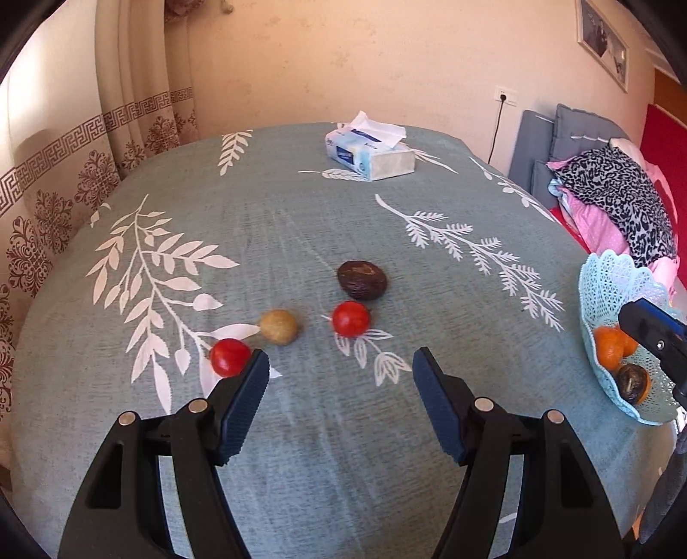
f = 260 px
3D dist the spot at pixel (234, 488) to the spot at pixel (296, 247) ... 21.8 cm
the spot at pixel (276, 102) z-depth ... 89.1 cm
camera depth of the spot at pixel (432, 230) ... 28.8 cm
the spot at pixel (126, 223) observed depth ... 28.1 cm
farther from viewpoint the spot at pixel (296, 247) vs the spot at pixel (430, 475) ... the spot at pixel (296, 247)
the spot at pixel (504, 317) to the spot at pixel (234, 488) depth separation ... 9.4 cm
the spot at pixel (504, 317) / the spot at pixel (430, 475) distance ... 15.3 cm
